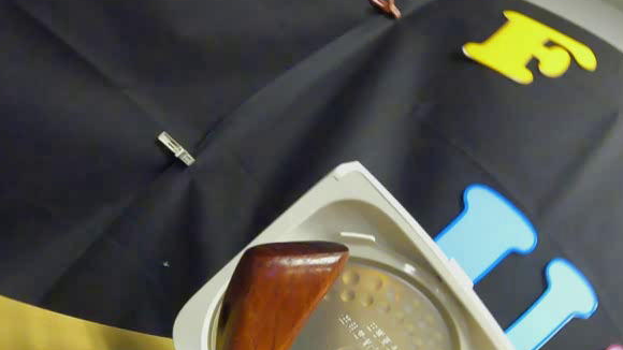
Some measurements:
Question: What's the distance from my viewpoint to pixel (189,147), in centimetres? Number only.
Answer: 82

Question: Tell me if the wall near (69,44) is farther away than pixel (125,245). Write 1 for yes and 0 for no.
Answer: 0

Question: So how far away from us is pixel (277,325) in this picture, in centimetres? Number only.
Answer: 9

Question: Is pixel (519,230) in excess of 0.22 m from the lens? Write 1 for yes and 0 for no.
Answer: 1

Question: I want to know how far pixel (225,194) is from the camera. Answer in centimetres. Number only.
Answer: 72

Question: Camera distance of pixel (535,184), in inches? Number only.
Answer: 23

